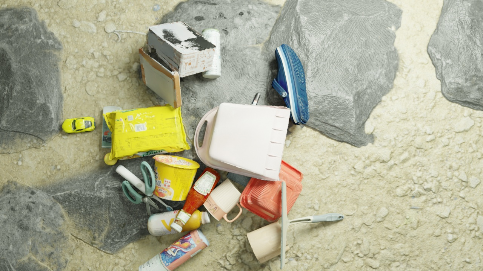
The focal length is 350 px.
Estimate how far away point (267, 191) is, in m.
0.995
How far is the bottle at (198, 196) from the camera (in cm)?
101.0
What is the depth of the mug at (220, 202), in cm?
105.3
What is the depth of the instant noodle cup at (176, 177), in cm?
104.1
